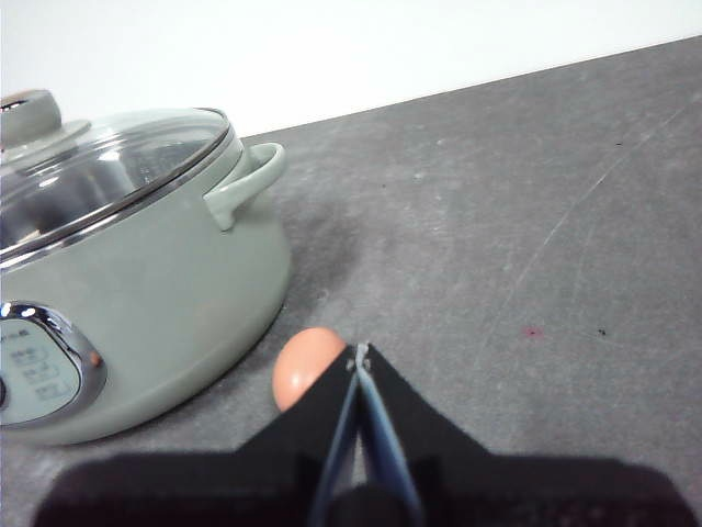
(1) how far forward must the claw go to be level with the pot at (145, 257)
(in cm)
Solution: about 12.9 cm
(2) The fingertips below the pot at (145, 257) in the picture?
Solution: yes
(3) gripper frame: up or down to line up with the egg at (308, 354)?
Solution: down
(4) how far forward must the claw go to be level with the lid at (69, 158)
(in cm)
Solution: about 21.3 cm
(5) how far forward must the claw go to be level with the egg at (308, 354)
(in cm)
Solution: about 12.1 cm
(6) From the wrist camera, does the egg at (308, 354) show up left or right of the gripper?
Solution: left
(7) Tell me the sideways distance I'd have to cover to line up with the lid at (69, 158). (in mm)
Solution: left by 189 mm
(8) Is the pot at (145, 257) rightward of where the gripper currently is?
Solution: no
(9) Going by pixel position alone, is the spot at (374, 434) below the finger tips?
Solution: yes
